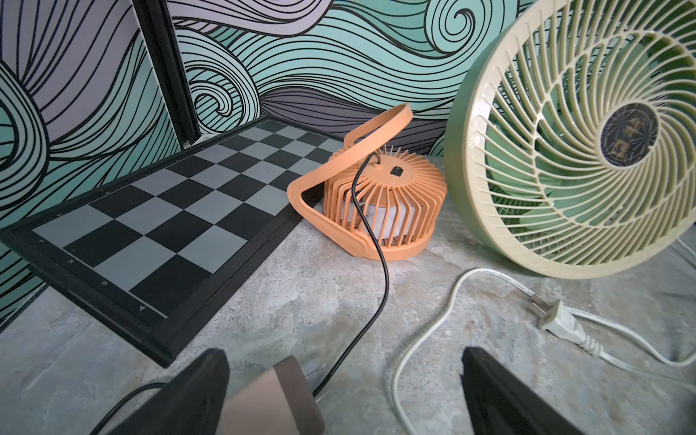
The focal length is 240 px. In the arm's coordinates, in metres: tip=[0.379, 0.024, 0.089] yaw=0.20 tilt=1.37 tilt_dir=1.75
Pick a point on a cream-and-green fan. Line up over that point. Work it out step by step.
Cream-and-green fan: pixel (571, 150)
Where the gripper would land: (333, 422)
Error right in the picture ~ 0.173 m
Error up in the picture ~ 0.133 m
Picture right, in the arm's axes = (cos(yaw), sin(yaw)) = (cos(0.20), sin(0.20)) = (0.980, 0.199)
Picture up, in the arm's axes = (-sin(yaw), cos(yaw)) = (-0.199, 0.980)
Move = error right * picture right + error up * picture up = 0.173 * (0.980, 0.199) + 0.133 * (-0.199, 0.980) = (0.143, 0.165) m
Goal = tip + move = (0.379, 0.024) + (0.143, 0.165) = (0.522, 0.189) m
Length of the move = sqrt(0.143**2 + 0.165**2) = 0.218 m
Already lined up (within 0.02 m)? 0.218 >= 0.02, so no
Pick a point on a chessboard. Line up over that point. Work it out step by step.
Chessboard: pixel (153, 247)
Where the gripper would land: (333, 422)
Error right in the picture ~ -0.139 m
Error up in the picture ~ 0.088 m
Picture right, in the arm's axes = (cos(yaw), sin(yaw)) = (cos(0.20), sin(0.20)) = (0.980, 0.199)
Picture up, in the arm's axes = (-sin(yaw), cos(yaw)) = (-0.199, 0.980)
Move = error right * picture right + error up * picture up = -0.139 * (0.980, 0.199) + 0.088 * (-0.199, 0.980) = (-0.154, 0.059) m
Goal = tip + move = (0.379, 0.024) + (-0.154, 0.059) = (0.225, 0.083) m
Length of the move = sqrt((-0.154)**2 + 0.059**2) = 0.165 m
Already lined up (within 0.02 m)? 0.165 >= 0.02, so no
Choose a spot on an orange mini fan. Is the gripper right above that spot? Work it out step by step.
Orange mini fan: pixel (402, 187)
Where the gripper would land: (333, 422)
Error right in the picture ~ 0.056 m
Error up in the picture ~ 0.149 m
Picture right, in the arm's axes = (cos(yaw), sin(yaw)) = (cos(0.20), sin(0.20)) = (0.980, 0.199)
Picture up, in the arm's axes = (-sin(yaw), cos(yaw)) = (-0.199, 0.980)
Move = error right * picture right + error up * picture up = 0.056 * (0.980, 0.199) + 0.149 * (-0.199, 0.980) = (0.025, 0.157) m
Goal = tip + move = (0.379, 0.024) + (0.025, 0.157) = (0.404, 0.181) m
Length of the move = sqrt(0.025**2 + 0.157**2) = 0.159 m
Lined up (within 0.02 m)? 0.159 >= 0.02, so no
